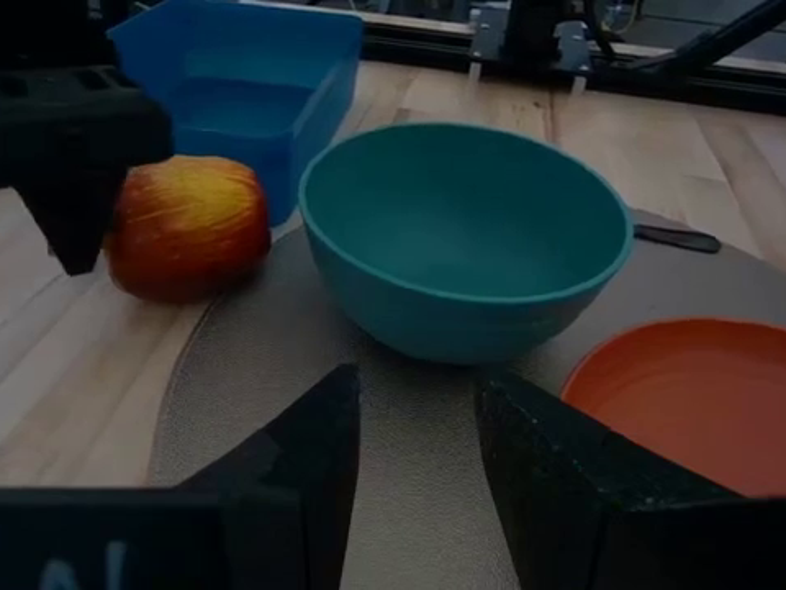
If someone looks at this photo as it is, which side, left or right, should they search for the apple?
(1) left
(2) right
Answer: (1)
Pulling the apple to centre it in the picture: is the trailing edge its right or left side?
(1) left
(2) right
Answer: (1)
